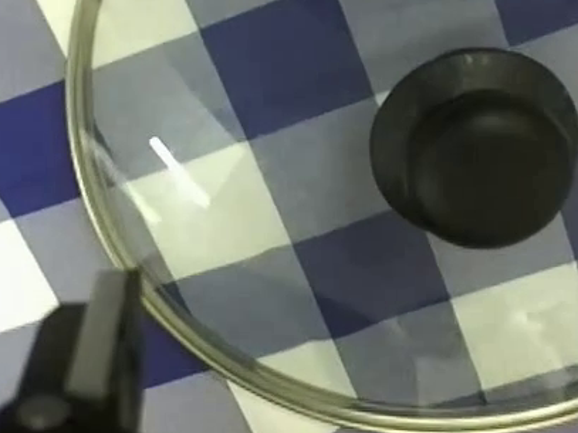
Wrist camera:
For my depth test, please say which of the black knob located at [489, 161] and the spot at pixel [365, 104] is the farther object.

The spot at pixel [365, 104]

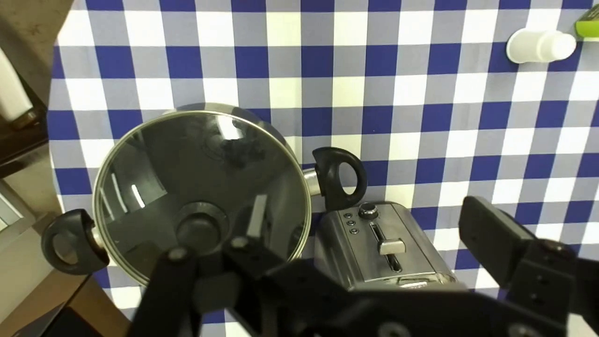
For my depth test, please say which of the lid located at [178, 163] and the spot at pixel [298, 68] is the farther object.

The spot at pixel [298, 68]

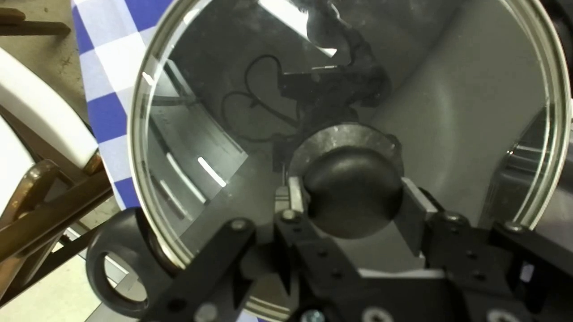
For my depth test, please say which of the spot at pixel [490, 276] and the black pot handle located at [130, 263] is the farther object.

The black pot handle located at [130, 263]

